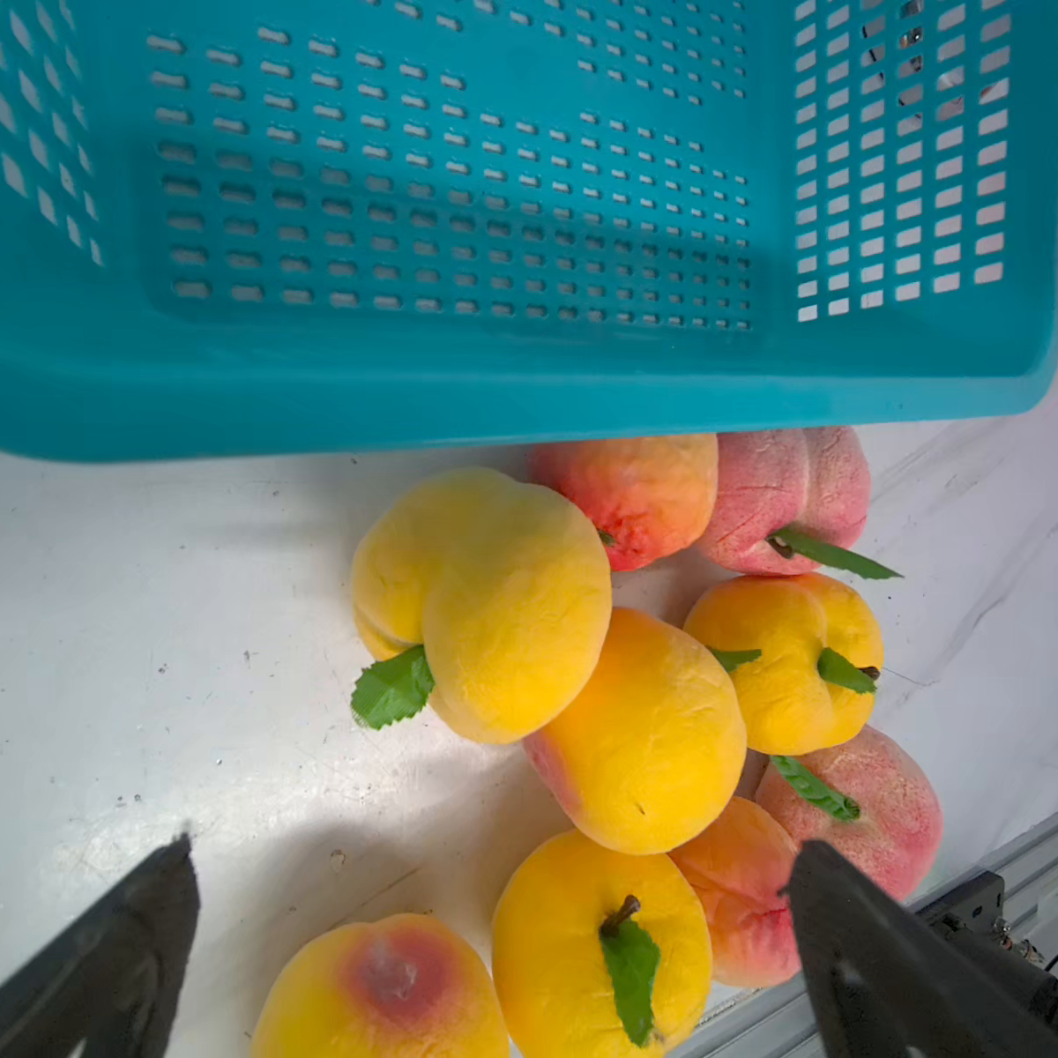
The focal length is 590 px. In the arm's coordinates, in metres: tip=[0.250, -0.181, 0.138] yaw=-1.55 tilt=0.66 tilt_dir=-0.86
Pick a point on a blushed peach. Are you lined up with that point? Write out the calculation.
Blushed peach: pixel (641, 482)
Spot straight below the gripper: (290, 669)
Gap right in the picture ≈ 0.093 m
Gap up in the picture ≈ 0.057 m
Picture right, in the arm's axes = (cos(yaw), sin(yaw)) = (cos(-1.55), sin(-1.55)) = (0.021, -1.000)
Picture up, in the arm's axes = (-sin(yaw), cos(yaw)) = (1.000, 0.021)
Move = gap right × picture right + gap up × picture up = 0.093 × (0.021, -1.000) + 0.057 × (1.000, 0.021) = (0.059, -0.092) m
Target = tip + move = (0.250, -0.181) + (0.059, -0.092) = (0.309, -0.273) m
Distance to move = √(0.059² + (-0.092)²) = 0.109 m
Lined up (within 0.02 m)? 0.109 ≥ 0.02, so no
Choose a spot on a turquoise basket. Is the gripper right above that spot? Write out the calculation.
Turquoise basket: pixel (130, 229)
Spot straight below the gripper: (290, 669)
Gap right in the picture ≈ -0.041 m
Gap up in the picture ≈ 0.124 m
Picture right, in the arm's axes = (cos(yaw), sin(yaw)) = (cos(-1.55), sin(-1.55)) = (0.021, -1.000)
Picture up, in the arm's axes = (-sin(yaw), cos(yaw)) = (1.000, 0.021)
Move = gap right × picture right + gap up × picture up = -0.041 × (0.021, -1.000) + 0.124 × (1.000, 0.021) = (0.123, 0.044) m
Target = tip + move = (0.250, -0.181) + (0.123, 0.044) = (0.373, -0.137) m
Distance to move = √(0.123² + 0.044²) = 0.131 m
Lined up (within 0.02 m)? 0.131 ≥ 0.02, so no
